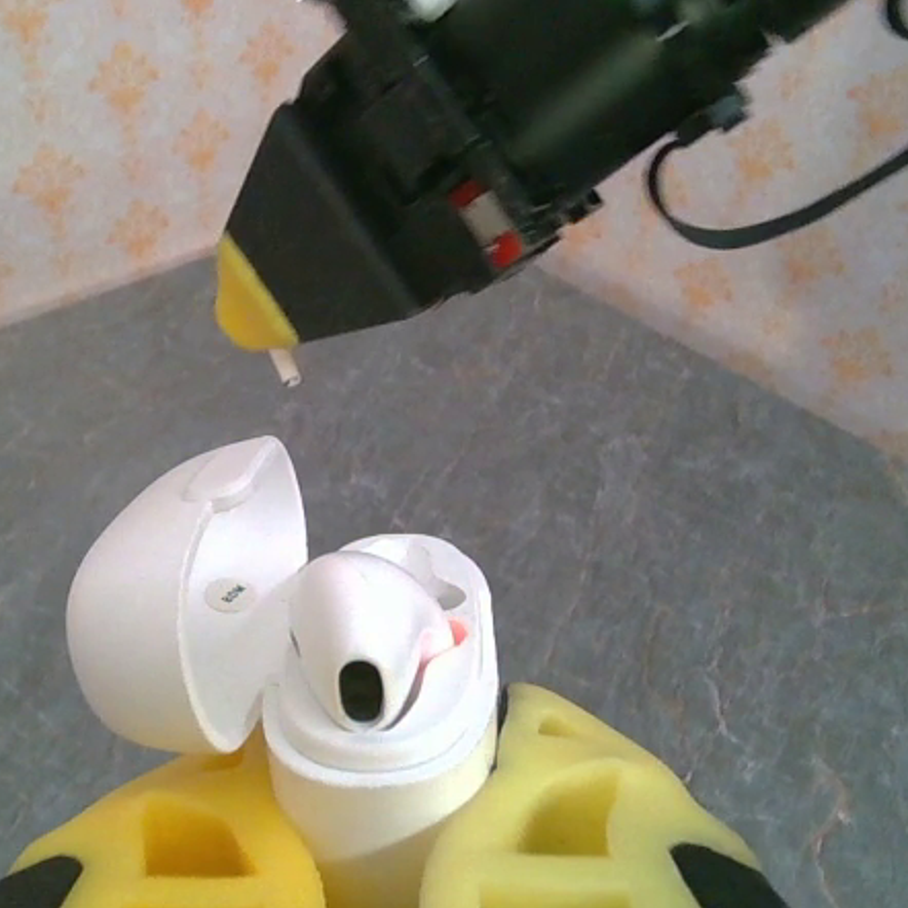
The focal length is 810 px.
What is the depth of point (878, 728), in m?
0.445
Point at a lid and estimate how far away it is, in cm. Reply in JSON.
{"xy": [175, 600], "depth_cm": 6.4}
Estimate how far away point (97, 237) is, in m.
0.666
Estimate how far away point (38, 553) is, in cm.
46.9
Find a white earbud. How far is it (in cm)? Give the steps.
Location: (366, 625)
Opposite edges: (293, 590), (417, 681)
Span in the image = √((417 - 293)² + (681 - 590)²) = 154 px
Real span ≈ 1.3 cm
Depth = focal length · real span / span in the image = 810 · 1.3 / 154 = 6.8 cm
